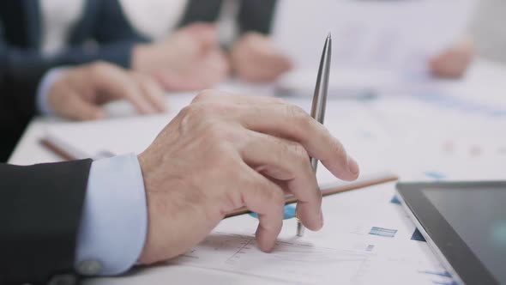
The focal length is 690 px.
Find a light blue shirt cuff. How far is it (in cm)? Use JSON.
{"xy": [112, 218], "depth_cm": 44.1}
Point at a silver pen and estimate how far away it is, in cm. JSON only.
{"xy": [318, 103], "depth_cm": 47.6}
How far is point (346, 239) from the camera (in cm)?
47.6
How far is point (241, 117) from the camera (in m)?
0.47
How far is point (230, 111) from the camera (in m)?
0.47
